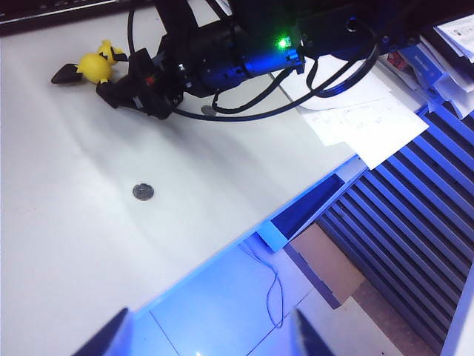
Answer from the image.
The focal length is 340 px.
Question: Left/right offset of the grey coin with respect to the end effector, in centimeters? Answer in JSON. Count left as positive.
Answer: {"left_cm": 8.4}

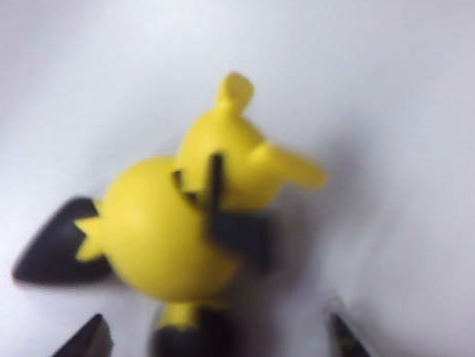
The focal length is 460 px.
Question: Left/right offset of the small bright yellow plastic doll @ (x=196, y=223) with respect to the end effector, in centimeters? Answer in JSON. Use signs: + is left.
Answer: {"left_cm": 0.4}

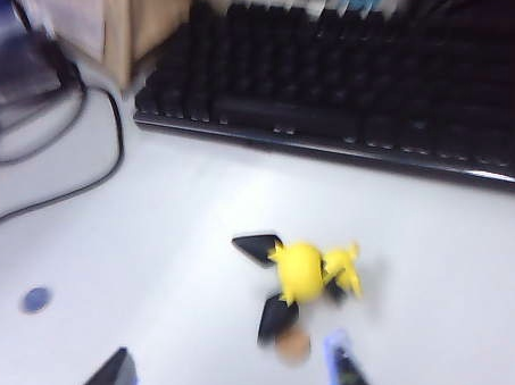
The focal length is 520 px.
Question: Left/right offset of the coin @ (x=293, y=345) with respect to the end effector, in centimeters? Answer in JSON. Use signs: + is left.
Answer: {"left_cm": -1.4}

